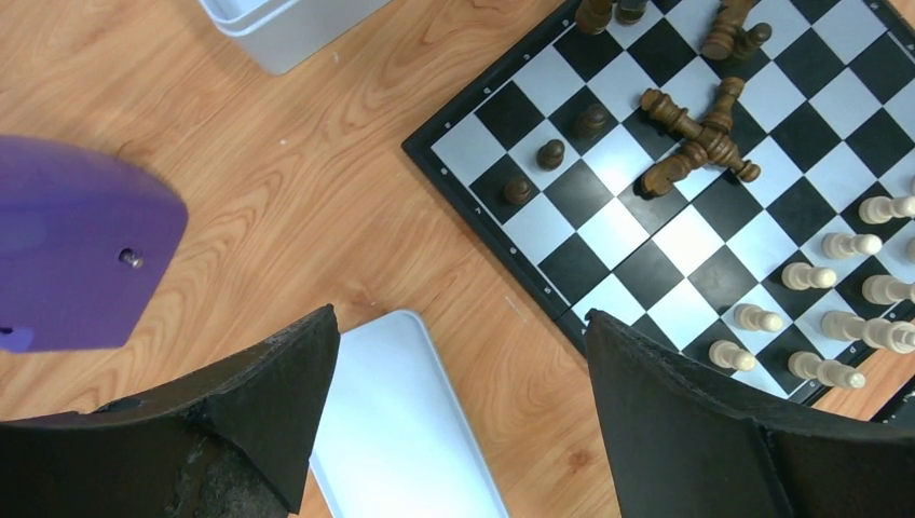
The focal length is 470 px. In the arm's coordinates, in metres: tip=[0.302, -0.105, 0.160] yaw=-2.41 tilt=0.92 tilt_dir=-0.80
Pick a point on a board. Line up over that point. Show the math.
Board: at (661, 259)
Where the gripper would land: (474, 298)
Error right in the picture ≈ 0.113 m
Error up in the picture ≈ 0.025 m
Picture right, in the arm's axes = (cos(yaw), sin(yaw)) = (cos(-2.41), sin(-2.41)) = (-0.744, -0.668)
Picture up, in the arm's axes = (-sin(yaw), cos(yaw)) = (0.668, -0.744)
Move = error right × picture right + error up × picture up = 0.113 × (-0.744, -0.668) + 0.025 × (0.668, -0.744) = (-0.067, -0.094) m
Target = tip + move = (0.302, -0.105) + (-0.067, -0.094) = (0.235, -0.199) m
Distance to move = √((-0.067)² + (-0.094)²) = 0.115 m
Already lined up (within 0.02 m)? 0.115 ≥ 0.02, so no
